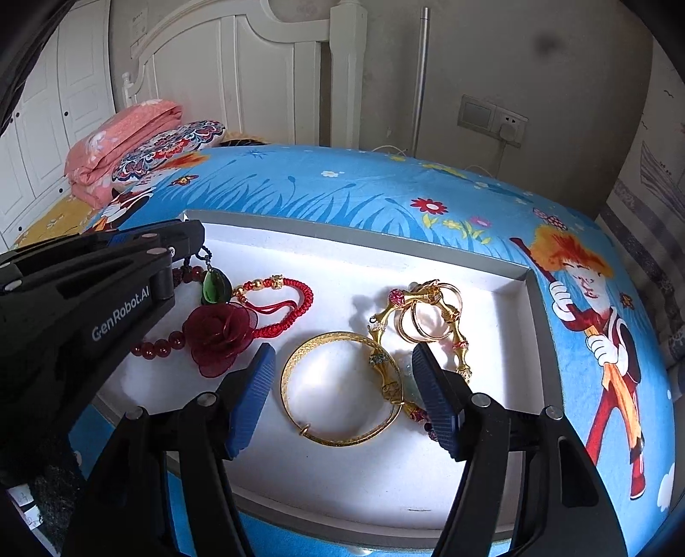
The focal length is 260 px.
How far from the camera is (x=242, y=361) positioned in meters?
0.139

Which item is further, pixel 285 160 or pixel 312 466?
pixel 285 160

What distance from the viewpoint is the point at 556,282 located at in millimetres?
195

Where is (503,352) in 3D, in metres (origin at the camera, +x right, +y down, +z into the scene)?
(0.103, 0.045, 0.145)

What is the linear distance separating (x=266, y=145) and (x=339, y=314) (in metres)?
0.339

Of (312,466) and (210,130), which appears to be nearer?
(312,466)

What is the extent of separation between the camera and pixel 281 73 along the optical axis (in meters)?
0.579

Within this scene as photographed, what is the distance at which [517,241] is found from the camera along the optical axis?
0.233m

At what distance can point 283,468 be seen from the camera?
0.338 feet

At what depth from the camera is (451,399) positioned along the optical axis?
7.0 cm

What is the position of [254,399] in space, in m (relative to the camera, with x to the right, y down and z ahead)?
(-0.032, 0.041, 0.083)

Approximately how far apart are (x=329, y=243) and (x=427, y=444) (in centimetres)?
14.4

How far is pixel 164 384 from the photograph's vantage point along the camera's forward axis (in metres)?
0.125

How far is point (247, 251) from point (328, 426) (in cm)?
14.0

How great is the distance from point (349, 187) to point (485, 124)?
49.4 cm

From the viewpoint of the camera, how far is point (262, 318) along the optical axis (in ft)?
0.523
